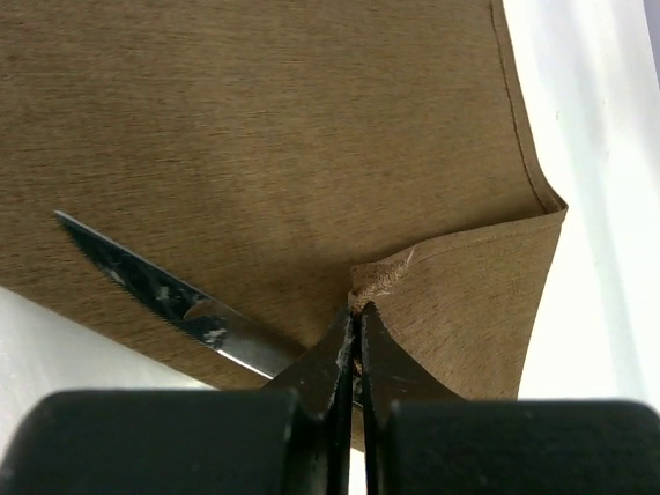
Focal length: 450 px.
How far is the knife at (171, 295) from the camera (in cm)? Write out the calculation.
Physical span ≈ 1.5 cm
Endpoints: (160, 315), (180, 280)
Apparent span = √((180 - 160)² + (315 - 280)²) = 40 px
Depth = focal length × physical span / apparent span = 450 × 1.5 / 40 = 16.9 cm
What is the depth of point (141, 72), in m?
0.172
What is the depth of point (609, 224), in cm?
43.0
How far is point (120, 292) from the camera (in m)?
0.160
